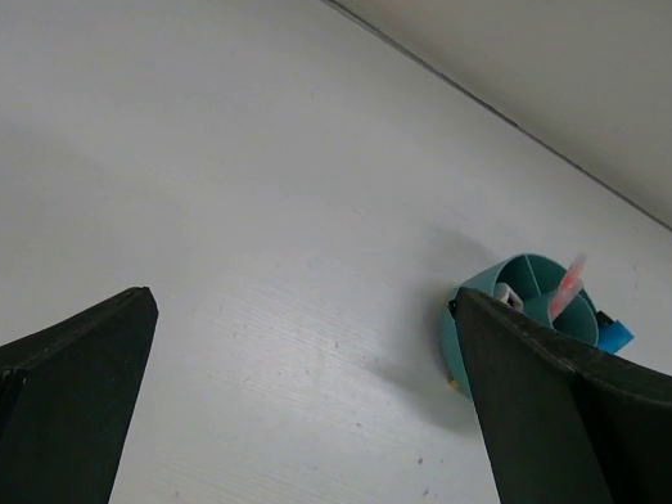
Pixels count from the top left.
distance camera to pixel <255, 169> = 49.9 centimeters
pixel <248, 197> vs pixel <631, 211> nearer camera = pixel <248, 197>
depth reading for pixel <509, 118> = 73.8 centimeters
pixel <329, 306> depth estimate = 48.1 centimeters
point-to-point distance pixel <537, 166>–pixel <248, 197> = 44.3 centimeters
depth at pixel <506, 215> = 64.6 centimeters
